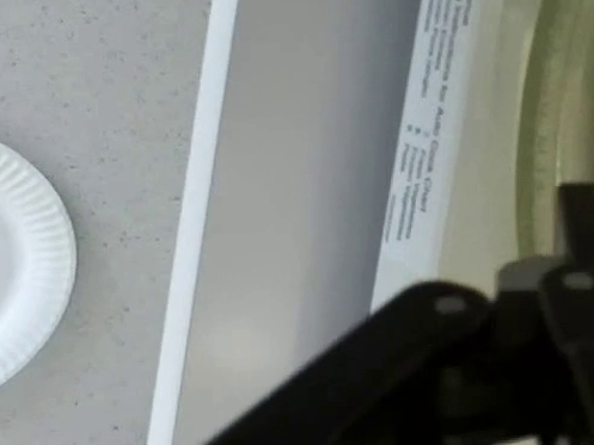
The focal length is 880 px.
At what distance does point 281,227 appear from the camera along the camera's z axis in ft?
0.84

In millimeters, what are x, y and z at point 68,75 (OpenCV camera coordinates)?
(-173, -117, 732)

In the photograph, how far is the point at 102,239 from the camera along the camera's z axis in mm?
778

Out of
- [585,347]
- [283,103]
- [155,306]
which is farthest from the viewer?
[155,306]

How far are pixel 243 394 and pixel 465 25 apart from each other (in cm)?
12.3

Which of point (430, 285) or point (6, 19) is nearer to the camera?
point (430, 285)

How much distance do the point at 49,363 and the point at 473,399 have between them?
71.2cm

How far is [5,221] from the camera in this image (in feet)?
2.42

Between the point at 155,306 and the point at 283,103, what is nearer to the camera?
the point at 283,103

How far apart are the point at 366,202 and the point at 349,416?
0.546 feet

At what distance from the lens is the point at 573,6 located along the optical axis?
0.690 ft

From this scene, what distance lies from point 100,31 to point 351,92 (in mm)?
521

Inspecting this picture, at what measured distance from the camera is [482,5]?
0.688 ft

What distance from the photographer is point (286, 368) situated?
26.7cm

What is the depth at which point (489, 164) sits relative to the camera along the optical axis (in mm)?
221

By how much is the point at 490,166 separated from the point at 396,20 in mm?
58

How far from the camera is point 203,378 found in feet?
0.85

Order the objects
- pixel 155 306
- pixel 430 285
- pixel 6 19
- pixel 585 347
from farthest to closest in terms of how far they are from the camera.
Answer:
pixel 155 306
pixel 6 19
pixel 430 285
pixel 585 347

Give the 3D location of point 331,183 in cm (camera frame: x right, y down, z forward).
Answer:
(1.0, -1.2, 25.8)

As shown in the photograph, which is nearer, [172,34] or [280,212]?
[280,212]

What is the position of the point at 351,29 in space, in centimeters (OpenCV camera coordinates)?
(1.5, -5.5, 24.8)

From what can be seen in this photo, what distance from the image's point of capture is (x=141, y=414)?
2.737ft

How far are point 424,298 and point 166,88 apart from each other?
669mm
